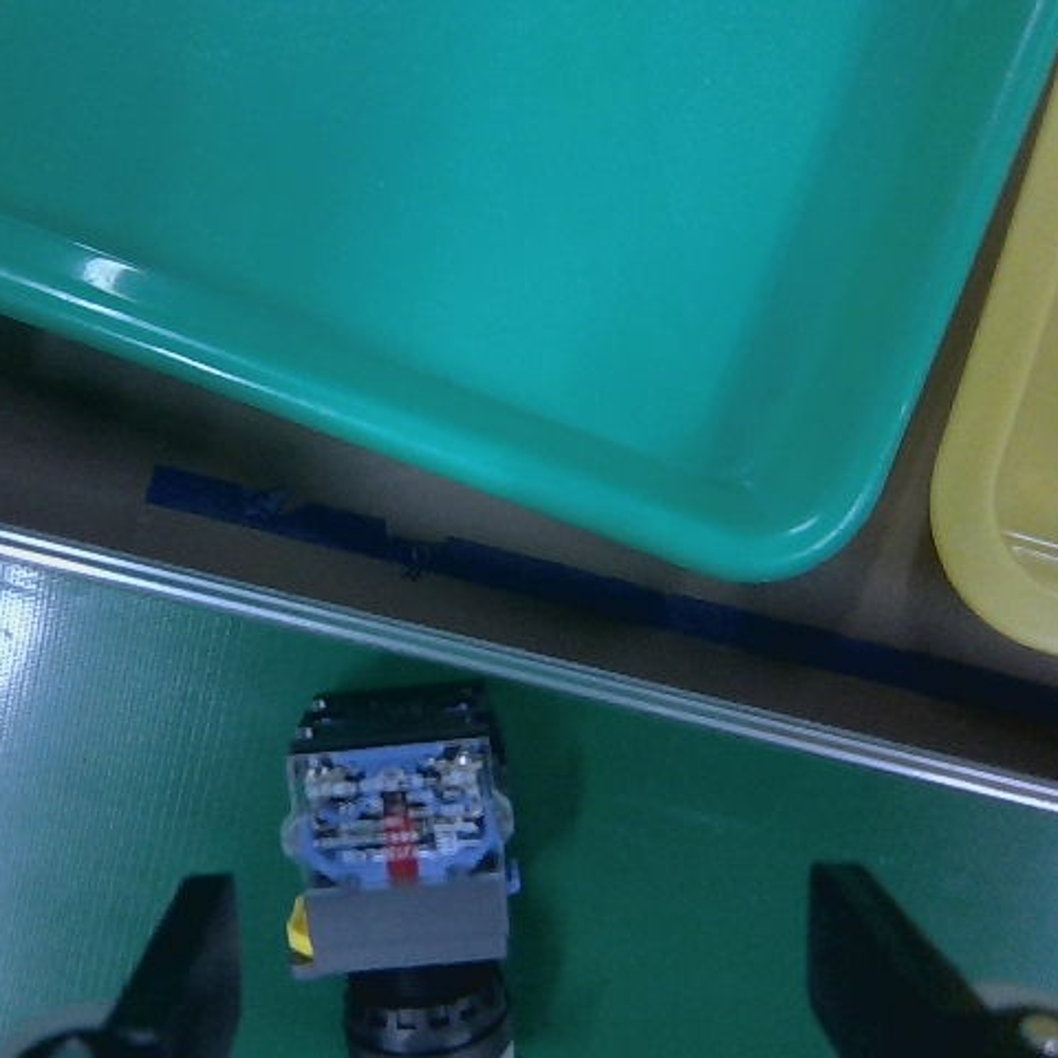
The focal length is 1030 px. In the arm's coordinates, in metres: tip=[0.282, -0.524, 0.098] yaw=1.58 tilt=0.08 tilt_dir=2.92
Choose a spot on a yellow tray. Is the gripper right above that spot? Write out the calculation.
Yellow tray: at (1037, 490)
Spot straight below the gripper: (510, 868)
Offset right in the picture: about 0.138 m
Offset up in the picture: about 0.061 m
Picture right, in the arm's axes = (cos(yaw), sin(yaw)) = (cos(1.58), sin(1.58)) = (-0.009, 1.000)
Picture up, in the arm's axes = (-sin(yaw), cos(yaw)) = (-1.000, -0.009)
Move = offset right * picture right + offset up * picture up = 0.138 * (-0.009, 1.000) + 0.061 * (-1.000, -0.009) = (-0.062, 0.137) m
New position = tip + move = (0.282, -0.524) + (-0.062, 0.137) = (0.220, -0.387) m
Distance to move = sqrt((-0.062)^2 + 0.137^2) = 0.150 m
Lined up (within 0.02 m)? 0.150 >= 0.02, so no
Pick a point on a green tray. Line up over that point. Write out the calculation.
Green tray: at (620, 265)
Spot straight below the gripper: (510, 868)
Offset right in the picture: about 0.034 m
Offset up in the picture: about 0.117 m
Picture right, in the arm's axes = (cos(yaw), sin(yaw)) = (cos(1.58), sin(1.58)) = (-0.009, 1.000)
Picture up, in the arm's axes = (-sin(yaw), cos(yaw)) = (-1.000, -0.009)
Move = offset right * picture right + offset up * picture up = 0.034 * (-0.009, 1.000) + 0.117 * (-1.000, -0.009) = (-0.117, 0.033) m
New position = tip + move = (0.282, -0.524) + (-0.117, 0.033) = (0.165, -0.491) m
Distance to move = sqrt((-0.117)^2 + 0.033^2) = 0.122 m
Lined up before moving (within 0.02 m)? 0.122 >= 0.02, so no
